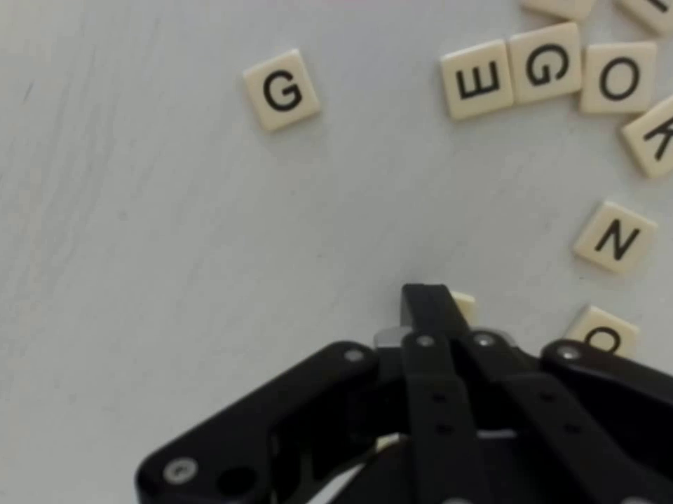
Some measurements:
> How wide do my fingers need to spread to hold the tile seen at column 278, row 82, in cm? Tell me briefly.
Close to 1.8 cm.
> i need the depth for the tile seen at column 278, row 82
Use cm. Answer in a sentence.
I'd estimate 15.3 cm.
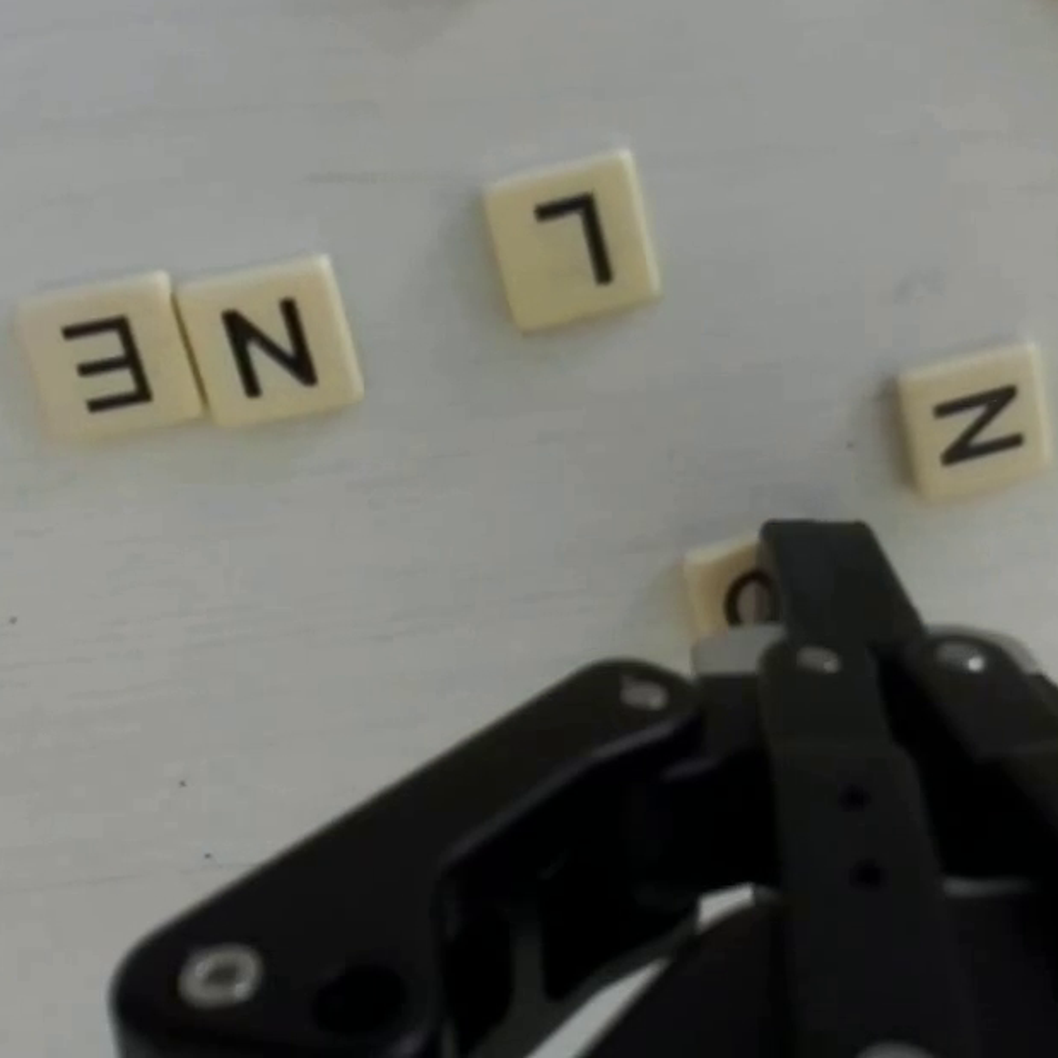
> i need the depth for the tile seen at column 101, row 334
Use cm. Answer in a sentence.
I'd estimate 15.2 cm.
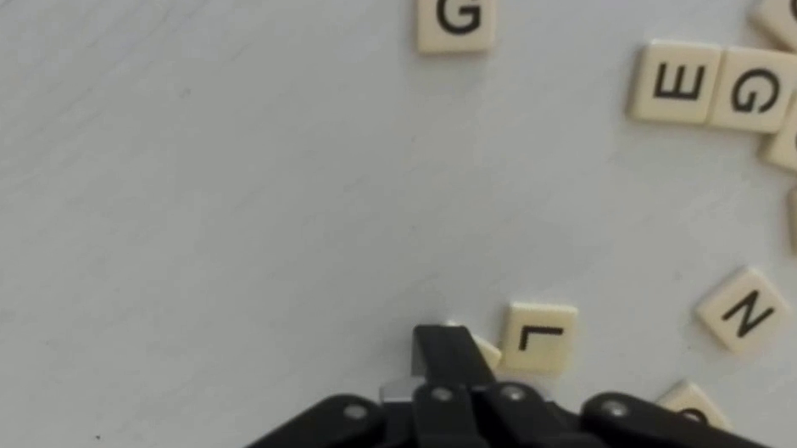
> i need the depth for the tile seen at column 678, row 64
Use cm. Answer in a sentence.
I'd estimate 15.1 cm.
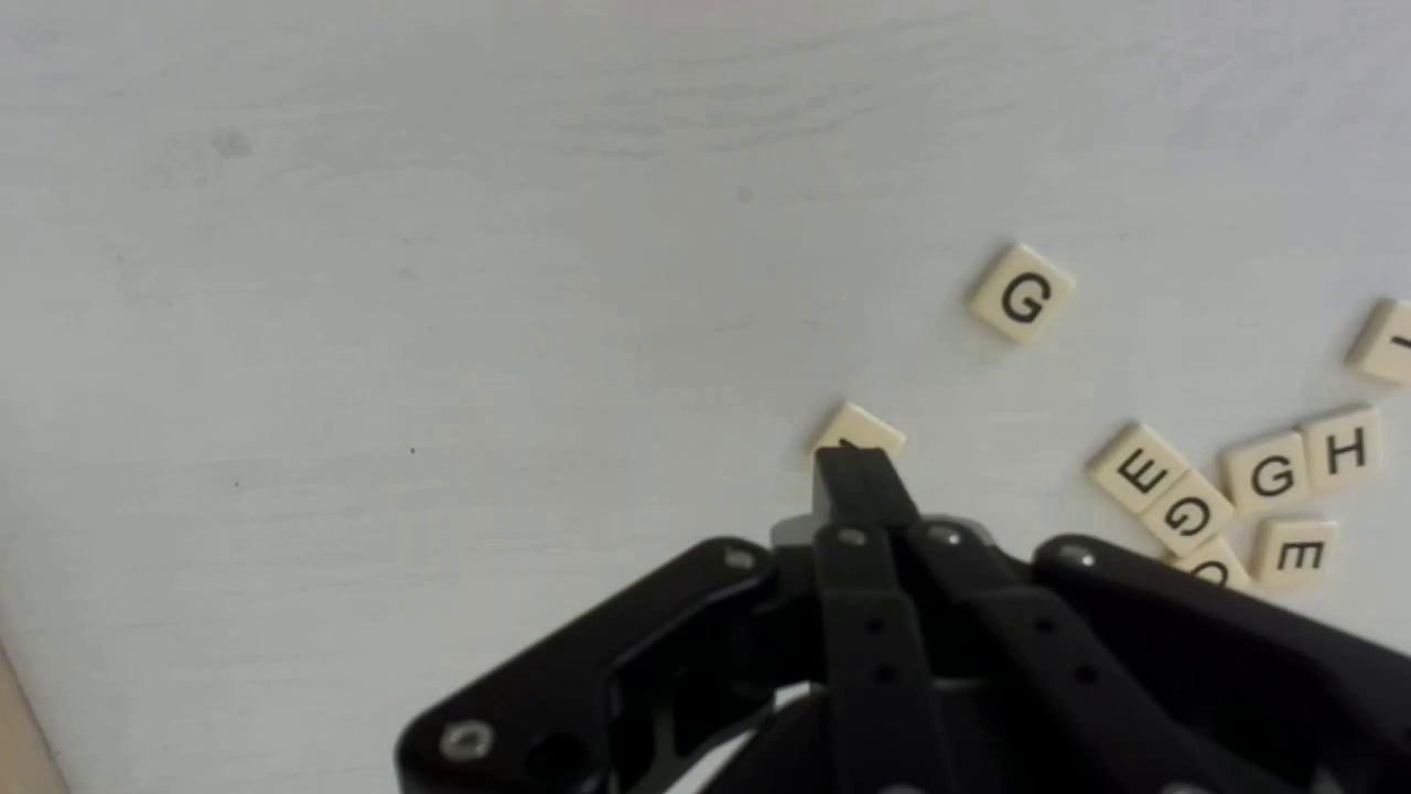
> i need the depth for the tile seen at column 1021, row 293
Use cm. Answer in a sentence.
I'd estimate 18.9 cm.
